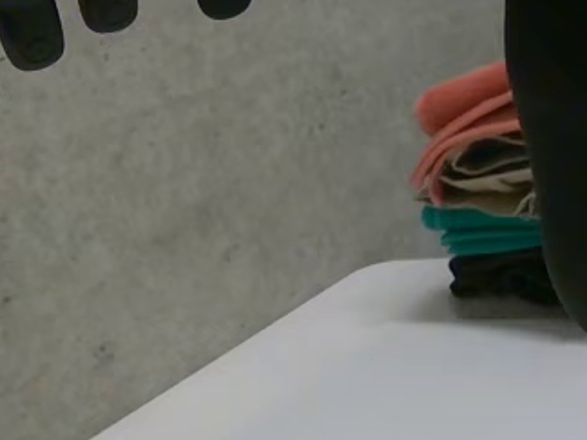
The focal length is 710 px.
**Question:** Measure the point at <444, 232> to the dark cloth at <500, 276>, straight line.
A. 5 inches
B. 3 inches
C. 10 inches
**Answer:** B

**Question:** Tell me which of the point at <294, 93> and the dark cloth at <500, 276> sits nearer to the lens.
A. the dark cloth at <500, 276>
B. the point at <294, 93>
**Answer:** A

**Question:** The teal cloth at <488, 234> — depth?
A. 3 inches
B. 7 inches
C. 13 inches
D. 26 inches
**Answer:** D

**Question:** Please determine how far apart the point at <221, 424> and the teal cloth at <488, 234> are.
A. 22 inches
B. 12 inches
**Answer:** B

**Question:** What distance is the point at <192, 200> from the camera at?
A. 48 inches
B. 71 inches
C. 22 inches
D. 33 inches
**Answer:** D

